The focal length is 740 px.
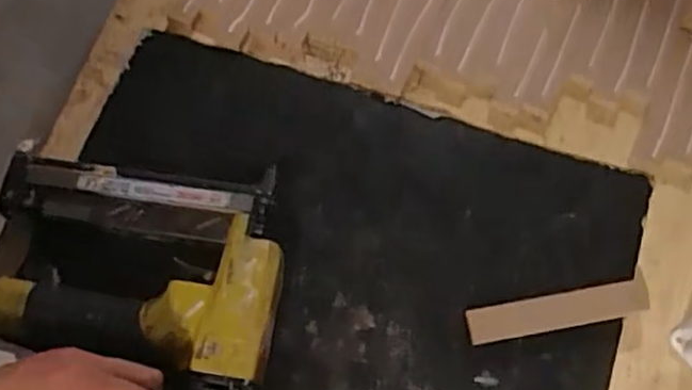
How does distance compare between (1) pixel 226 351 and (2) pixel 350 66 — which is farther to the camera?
(2) pixel 350 66

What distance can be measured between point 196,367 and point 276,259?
8.0cm

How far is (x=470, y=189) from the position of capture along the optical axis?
504 mm

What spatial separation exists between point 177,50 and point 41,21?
3.271 ft

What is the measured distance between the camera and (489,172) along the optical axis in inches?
20.01

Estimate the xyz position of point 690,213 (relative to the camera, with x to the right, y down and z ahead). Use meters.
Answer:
(0.231, 0.013, 0.498)

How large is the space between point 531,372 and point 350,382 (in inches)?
4.43

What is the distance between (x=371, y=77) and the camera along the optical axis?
0.534 meters

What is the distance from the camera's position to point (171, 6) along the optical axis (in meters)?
0.556

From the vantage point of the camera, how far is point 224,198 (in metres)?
0.463

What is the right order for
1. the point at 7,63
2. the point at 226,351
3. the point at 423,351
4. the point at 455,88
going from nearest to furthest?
the point at 226,351 → the point at 423,351 → the point at 455,88 → the point at 7,63

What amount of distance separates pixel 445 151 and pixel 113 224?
8.98 inches

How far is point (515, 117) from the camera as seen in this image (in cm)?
52.2

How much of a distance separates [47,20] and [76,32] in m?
0.055

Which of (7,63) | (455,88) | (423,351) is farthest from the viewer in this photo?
(7,63)

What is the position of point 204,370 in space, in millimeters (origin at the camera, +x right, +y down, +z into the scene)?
(-81, 100, 415)

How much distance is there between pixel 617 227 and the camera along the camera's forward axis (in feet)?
1.598

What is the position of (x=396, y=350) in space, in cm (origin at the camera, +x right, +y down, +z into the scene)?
(3.1, 9.7, 45.7)

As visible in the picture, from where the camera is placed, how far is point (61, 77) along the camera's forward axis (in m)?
1.358

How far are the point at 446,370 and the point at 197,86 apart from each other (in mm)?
270

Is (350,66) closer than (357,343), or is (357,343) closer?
(357,343)

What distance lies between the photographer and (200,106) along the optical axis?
54.3cm

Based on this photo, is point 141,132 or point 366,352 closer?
point 366,352
